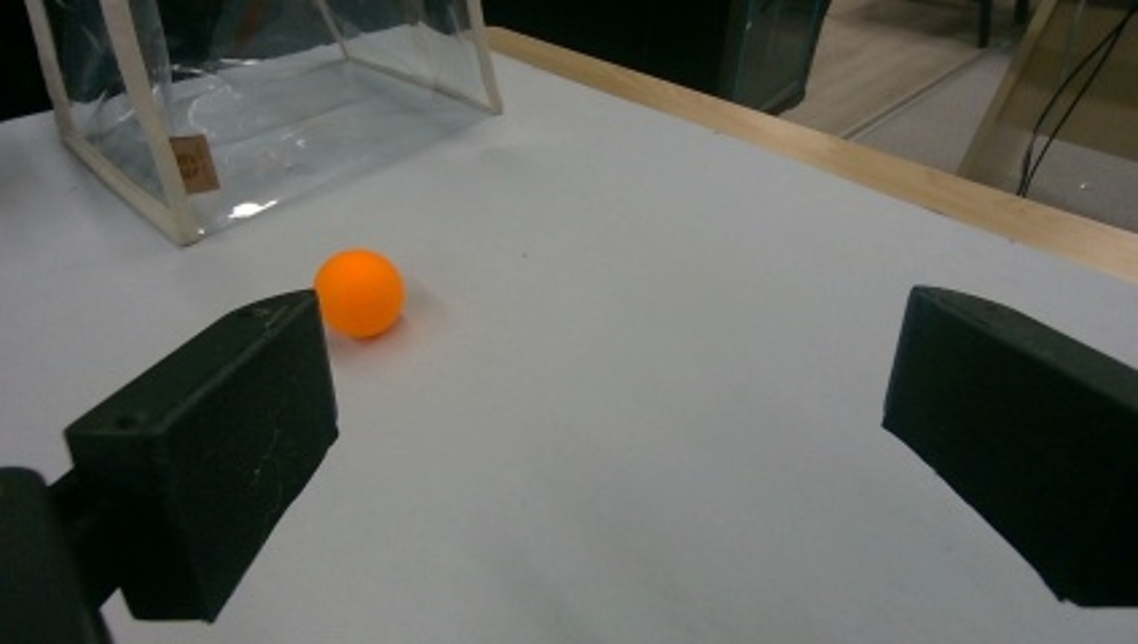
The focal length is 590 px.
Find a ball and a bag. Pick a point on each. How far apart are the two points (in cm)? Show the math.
Ball: pixel (360, 291), depth ≈ 25.5 cm
Bag: pixel (253, 108), depth ≈ 47.4 cm
Gap across the image ≈ 23.2 cm
Depth gap = 47.4 − 25.5 = 21.9 cm
Straight-line distance = √(gap across the image² + depth gap²) = √(23.2² + 21.9²) = 31.9 cm
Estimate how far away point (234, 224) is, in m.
0.350
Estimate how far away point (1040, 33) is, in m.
1.196
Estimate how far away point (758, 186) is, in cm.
37.9
